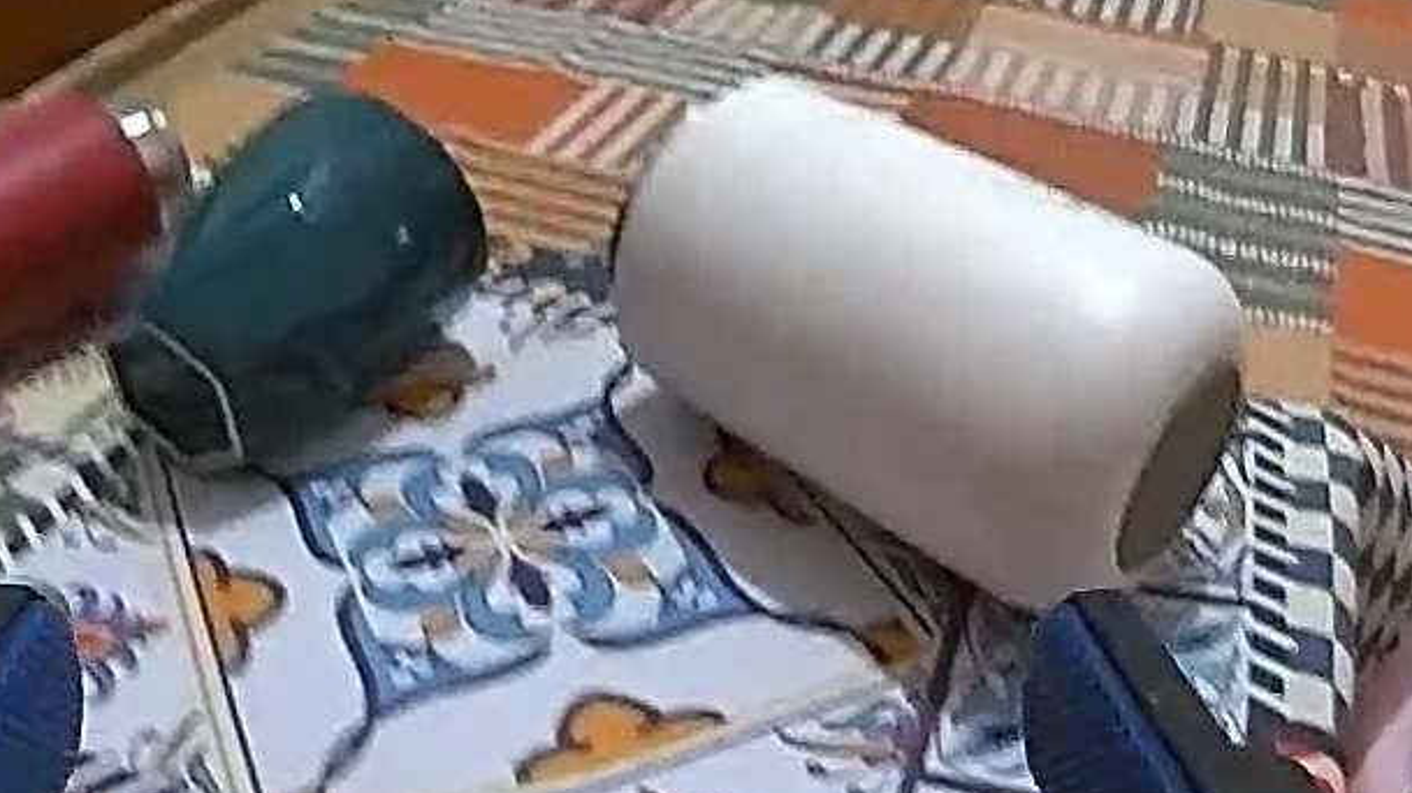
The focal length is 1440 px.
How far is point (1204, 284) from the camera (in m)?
0.266
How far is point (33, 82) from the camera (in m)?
1.024
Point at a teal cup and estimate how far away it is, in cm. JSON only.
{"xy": [321, 265], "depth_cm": 34.2}
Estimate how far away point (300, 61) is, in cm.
108.0
